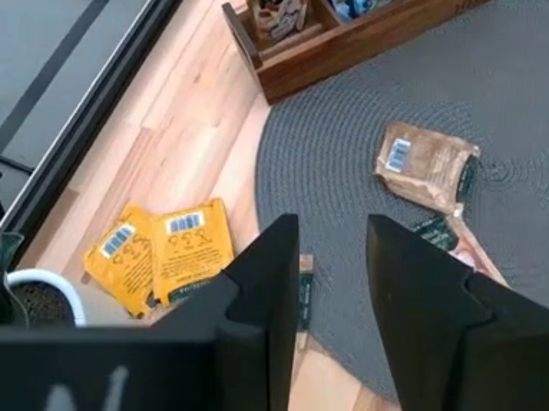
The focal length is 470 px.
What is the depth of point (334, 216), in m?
0.36
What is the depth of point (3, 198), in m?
1.42
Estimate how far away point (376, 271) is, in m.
0.10
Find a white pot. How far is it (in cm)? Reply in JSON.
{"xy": [25, 275], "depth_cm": 30.0}
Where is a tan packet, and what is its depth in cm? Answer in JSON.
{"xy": [426, 159], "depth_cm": 36.1}
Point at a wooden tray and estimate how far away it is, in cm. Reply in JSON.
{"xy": [334, 45], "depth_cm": 39.0}
